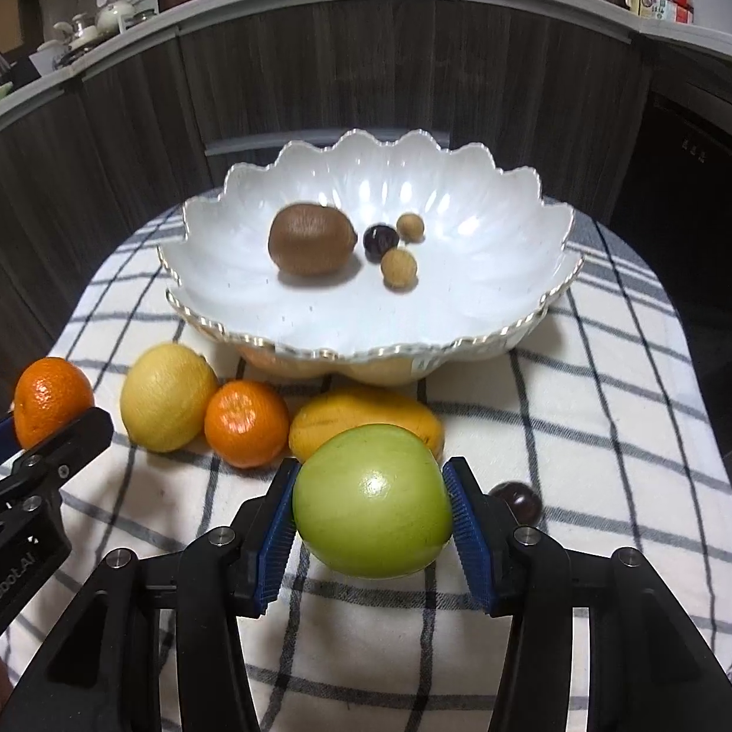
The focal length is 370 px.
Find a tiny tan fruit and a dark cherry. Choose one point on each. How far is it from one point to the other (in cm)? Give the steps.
Tiny tan fruit: at (398, 267), depth ~ 23.7 cm
Dark cherry: at (526, 506), depth ~ 14.6 cm
Offset in the image plane ~ 14.1 cm
Depth offset = 23.7 - 14.6 = 9.1 cm
Straight-line distance = sqrt(offset in the image plane**2 + depth offset**2) = sqrt(14.1**2 + 9.1**2) = 16.8 cm
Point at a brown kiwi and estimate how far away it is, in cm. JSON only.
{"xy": [313, 240], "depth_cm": 23.2}
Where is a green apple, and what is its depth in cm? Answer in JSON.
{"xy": [372, 509], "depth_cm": 8.4}
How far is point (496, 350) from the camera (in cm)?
17.0
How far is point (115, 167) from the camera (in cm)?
73.0
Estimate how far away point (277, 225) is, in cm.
23.6
